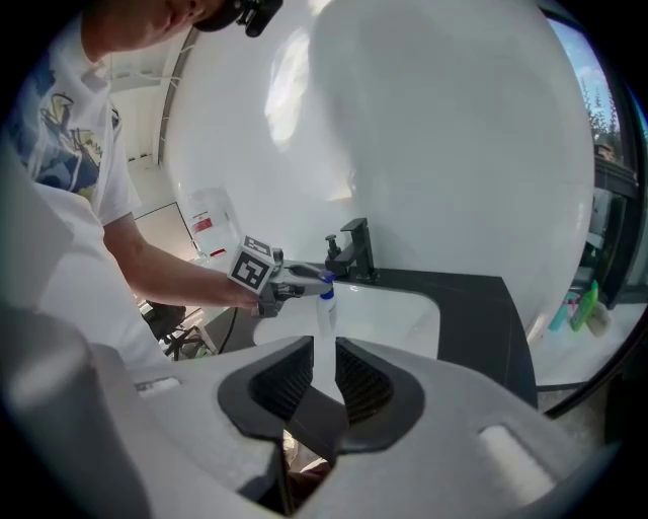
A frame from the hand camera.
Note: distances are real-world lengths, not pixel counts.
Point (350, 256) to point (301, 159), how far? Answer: 374 millimeters
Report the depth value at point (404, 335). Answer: 312 millimeters
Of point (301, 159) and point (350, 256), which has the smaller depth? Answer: Point (350, 256)
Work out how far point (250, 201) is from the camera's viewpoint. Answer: 693 millimeters
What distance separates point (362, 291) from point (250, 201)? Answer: 671 millimeters
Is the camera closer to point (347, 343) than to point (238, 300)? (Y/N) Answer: Y
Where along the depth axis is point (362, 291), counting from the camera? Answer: 436 millimeters
